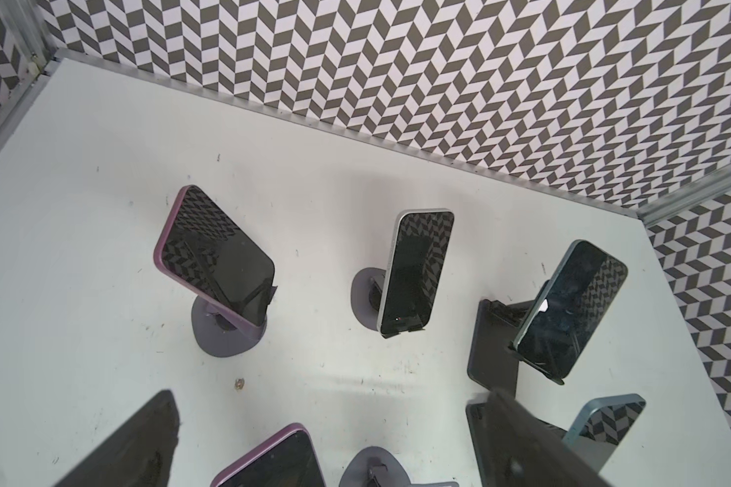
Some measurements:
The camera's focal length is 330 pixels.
(1) If an object at the centre and the purple-edged phone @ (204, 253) were listed from left to right, would the purple-edged phone be listed before or after the centre object?
Solution: Before.
(2) Which edge of the image, right or left, is the gripper closer to than the purple-edged phone is?
Solution: Right.
